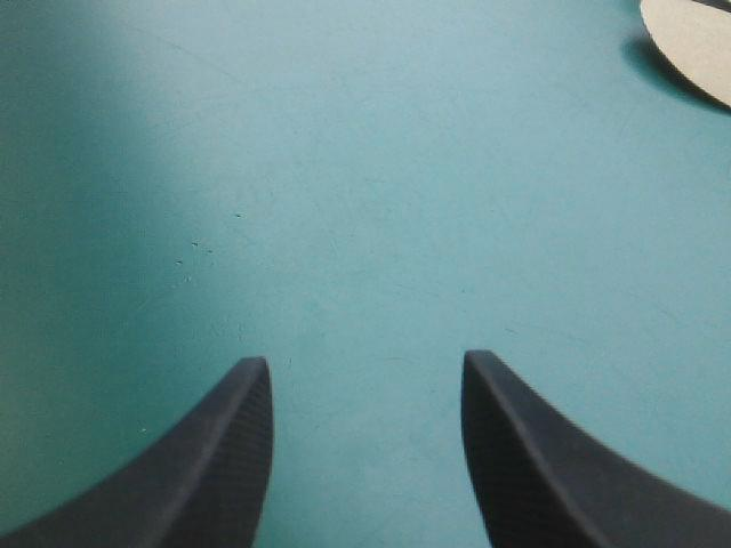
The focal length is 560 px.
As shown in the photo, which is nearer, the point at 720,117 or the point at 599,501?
the point at 599,501

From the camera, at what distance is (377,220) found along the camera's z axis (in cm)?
32.3

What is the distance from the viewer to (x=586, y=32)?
1.371ft

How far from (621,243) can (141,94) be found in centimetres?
31.7

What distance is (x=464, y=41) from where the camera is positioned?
413 mm

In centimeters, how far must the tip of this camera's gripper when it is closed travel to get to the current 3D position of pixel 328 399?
15.2

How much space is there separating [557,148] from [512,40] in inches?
4.25

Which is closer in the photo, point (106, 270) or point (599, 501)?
point (599, 501)

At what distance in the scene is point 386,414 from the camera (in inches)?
10.30

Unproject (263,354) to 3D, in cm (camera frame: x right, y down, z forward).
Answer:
(-4.8, 5.4, 27.8)

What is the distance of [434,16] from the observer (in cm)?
43.0

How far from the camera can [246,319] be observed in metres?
0.289

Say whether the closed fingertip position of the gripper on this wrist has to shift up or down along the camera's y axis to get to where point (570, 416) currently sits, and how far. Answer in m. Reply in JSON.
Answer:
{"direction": "down", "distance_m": 0.047}

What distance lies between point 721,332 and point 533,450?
25.7 centimetres

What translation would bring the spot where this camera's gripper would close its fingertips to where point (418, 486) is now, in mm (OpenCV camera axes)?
(23, 73, 125)

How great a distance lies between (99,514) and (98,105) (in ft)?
1.195

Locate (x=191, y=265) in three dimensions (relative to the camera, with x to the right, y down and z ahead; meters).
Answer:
(-0.092, 0.011, 0.308)

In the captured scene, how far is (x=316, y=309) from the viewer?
0.291 metres

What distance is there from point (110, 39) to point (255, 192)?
0.613 feet

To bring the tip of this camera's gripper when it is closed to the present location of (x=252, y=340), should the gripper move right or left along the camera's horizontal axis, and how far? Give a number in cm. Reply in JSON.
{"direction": "left", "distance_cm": 5.6}

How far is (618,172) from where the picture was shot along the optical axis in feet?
1.122

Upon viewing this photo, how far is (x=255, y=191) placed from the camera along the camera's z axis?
0.336m

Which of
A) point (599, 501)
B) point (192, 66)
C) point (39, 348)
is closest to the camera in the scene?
point (599, 501)

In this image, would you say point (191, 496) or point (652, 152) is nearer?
point (191, 496)

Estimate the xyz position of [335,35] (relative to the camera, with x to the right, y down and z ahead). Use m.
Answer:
(-0.019, -0.155, 0.418)

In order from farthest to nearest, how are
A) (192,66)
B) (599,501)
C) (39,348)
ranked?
1. (192,66)
2. (39,348)
3. (599,501)

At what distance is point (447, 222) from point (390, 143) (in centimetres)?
6.9
